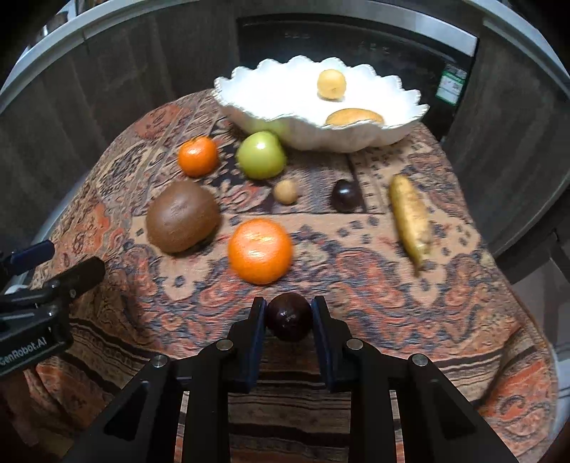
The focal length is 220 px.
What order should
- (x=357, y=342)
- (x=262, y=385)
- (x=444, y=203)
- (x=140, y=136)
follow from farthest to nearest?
(x=140, y=136) > (x=444, y=203) > (x=262, y=385) > (x=357, y=342)

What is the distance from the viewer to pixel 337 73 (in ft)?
0.868

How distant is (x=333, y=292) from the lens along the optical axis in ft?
0.507

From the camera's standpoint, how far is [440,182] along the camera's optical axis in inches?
8.40

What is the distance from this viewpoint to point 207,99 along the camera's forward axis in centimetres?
34.8

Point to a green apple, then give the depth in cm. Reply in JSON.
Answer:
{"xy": [260, 154], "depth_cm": 18.7}

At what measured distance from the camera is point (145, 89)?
0.355 metres

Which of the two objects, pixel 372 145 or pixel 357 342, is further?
pixel 372 145

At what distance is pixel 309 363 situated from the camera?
0.124m

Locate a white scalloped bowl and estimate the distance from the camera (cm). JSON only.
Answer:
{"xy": [270, 103], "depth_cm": 28.8}

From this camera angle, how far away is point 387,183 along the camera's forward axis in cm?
21.2

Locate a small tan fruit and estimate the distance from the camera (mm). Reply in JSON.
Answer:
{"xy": [285, 191], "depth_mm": 187}

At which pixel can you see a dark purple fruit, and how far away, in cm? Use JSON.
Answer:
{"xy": [289, 316], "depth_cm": 10.4}

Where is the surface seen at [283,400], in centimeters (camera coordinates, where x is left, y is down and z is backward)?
(0.3, 9.7, -11.2)

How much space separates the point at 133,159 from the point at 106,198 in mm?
80

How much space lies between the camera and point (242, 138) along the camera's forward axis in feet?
0.857

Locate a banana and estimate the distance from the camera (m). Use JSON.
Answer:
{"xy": [409, 221], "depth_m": 0.159}

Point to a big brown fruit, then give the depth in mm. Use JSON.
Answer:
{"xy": [182, 216], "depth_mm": 146}

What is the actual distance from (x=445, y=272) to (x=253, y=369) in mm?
176

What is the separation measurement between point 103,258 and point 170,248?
10.6cm

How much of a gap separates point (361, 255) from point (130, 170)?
316 millimetres

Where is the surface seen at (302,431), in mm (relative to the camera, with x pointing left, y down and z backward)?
(-9, 113, -97)

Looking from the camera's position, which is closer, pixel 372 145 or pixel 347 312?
pixel 347 312
